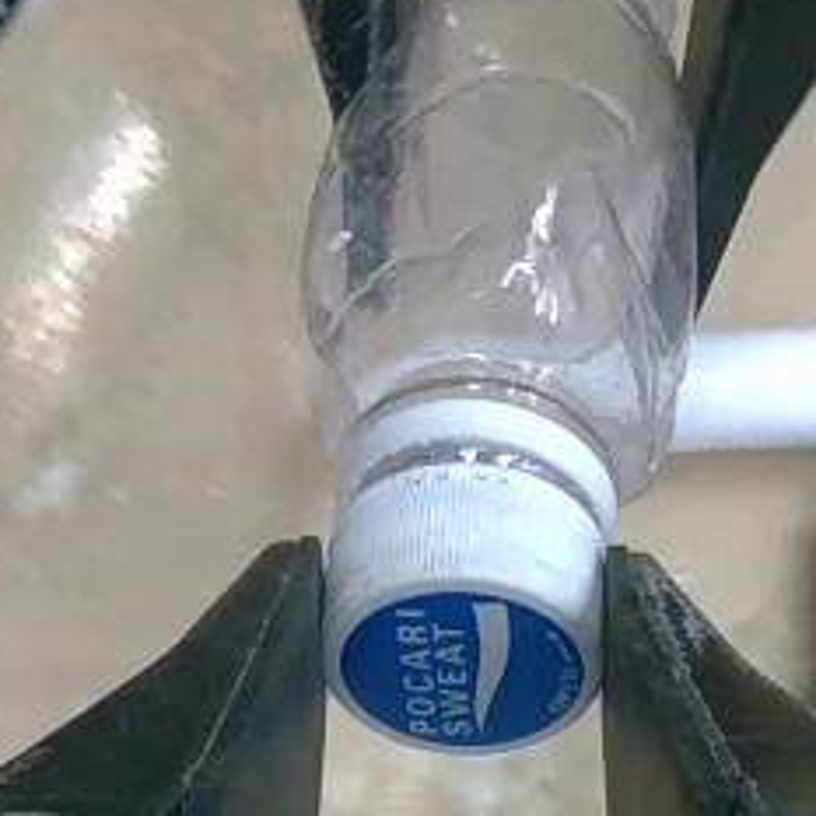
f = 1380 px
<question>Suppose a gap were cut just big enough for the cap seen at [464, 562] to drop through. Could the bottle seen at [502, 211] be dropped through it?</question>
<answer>no</answer>
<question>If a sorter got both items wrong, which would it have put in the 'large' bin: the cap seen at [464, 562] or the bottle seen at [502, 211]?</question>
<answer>the cap</answer>
